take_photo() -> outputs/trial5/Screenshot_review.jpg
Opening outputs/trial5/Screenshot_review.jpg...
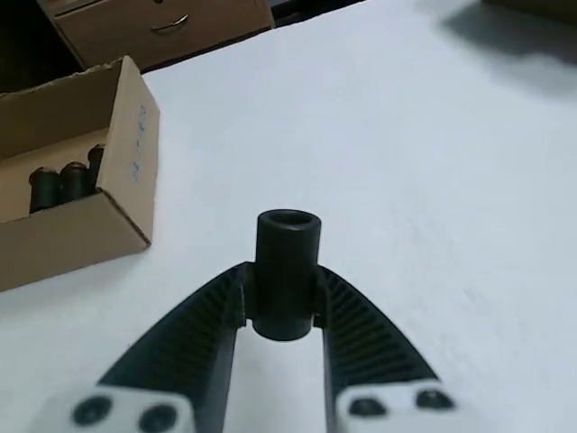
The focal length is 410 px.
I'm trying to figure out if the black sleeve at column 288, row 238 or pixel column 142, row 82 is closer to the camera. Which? black sleeve at column 288, row 238
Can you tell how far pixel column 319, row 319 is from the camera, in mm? 124
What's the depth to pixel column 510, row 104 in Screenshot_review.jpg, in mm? 258
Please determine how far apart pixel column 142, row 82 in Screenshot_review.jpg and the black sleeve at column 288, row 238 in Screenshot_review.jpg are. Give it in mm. 254
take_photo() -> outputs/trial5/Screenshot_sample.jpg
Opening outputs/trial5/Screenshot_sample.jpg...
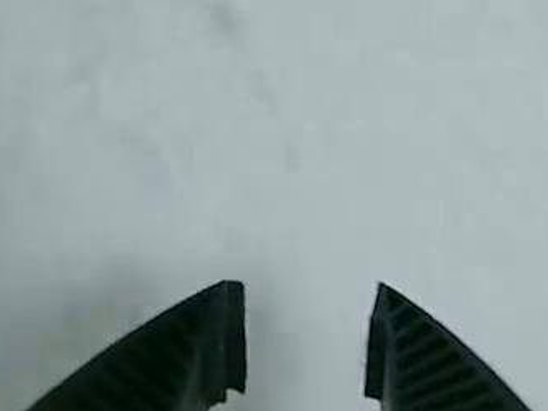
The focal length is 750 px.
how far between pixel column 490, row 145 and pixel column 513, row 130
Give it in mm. 7
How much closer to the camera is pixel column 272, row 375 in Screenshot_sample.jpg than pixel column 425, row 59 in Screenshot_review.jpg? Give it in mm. 147
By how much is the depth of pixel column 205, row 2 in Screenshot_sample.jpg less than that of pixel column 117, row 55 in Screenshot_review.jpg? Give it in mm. 871
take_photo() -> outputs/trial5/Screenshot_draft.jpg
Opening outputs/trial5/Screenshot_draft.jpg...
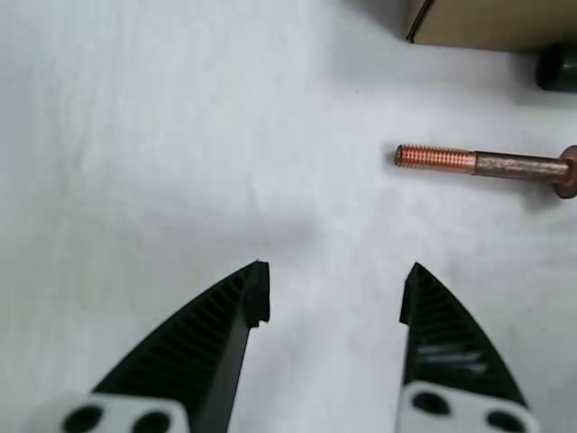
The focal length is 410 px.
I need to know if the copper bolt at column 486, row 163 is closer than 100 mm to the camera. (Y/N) N
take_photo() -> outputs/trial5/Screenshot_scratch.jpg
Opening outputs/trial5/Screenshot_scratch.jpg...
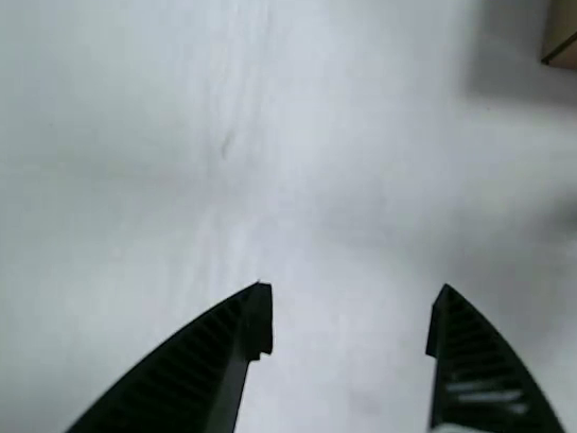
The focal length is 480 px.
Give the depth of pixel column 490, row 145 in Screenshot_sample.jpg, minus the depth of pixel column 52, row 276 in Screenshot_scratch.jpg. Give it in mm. -44
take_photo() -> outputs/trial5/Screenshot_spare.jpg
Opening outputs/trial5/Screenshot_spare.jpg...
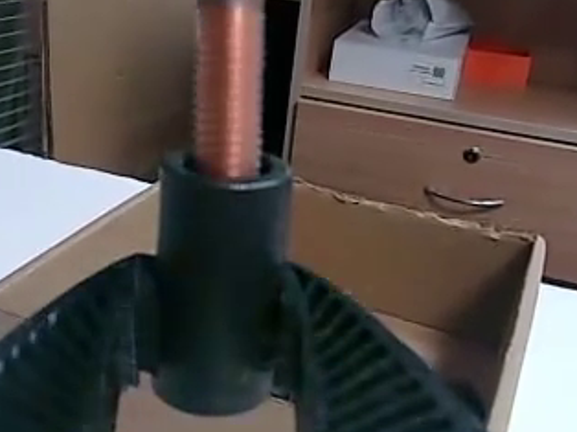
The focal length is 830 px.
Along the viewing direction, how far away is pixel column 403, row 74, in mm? 1203
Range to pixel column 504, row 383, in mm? 231
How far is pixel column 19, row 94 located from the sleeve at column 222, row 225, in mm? 1138
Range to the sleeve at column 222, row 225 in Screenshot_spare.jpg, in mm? 114
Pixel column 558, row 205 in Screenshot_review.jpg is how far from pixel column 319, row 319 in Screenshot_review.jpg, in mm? 152
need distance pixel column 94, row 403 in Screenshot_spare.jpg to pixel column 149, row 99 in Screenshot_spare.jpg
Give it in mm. 1362
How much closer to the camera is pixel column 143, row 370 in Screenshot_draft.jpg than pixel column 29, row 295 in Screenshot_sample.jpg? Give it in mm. 84
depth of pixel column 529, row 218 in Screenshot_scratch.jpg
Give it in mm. 211
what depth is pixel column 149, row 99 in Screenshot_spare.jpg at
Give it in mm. 1423
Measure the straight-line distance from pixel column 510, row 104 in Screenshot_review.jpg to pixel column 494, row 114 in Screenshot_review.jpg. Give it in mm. 14
